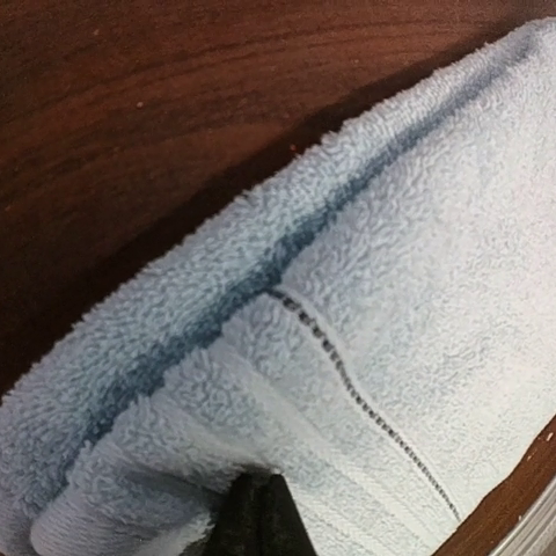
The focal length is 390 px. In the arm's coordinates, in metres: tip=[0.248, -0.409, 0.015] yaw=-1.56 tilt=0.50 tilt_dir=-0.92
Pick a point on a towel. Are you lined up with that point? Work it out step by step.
Towel: at (367, 335)
Spot straight below the gripper: (250, 479)
Error right in the image ≈ 0.023 m
Error up in the image ≈ 0.043 m
Image right, in the arm's axes = (cos(yaw), sin(yaw)) = (cos(-1.56), sin(-1.56)) = (0.011, -1.000)
Image up, in the arm's axes = (-sin(yaw), cos(yaw)) = (1.000, 0.011)
Move = error right × image right + error up × image up = 0.023 × (0.011, -1.000) + 0.043 × (1.000, 0.011) = (0.043, -0.023) m
New position = tip + move = (0.248, -0.409) + (0.043, -0.023) = (0.291, -0.432) m
Length of the move = √(0.043² + (-0.023)²) = 0.049 m
Lined up (within 0.02 m)? 0.049 ≥ 0.02, so no
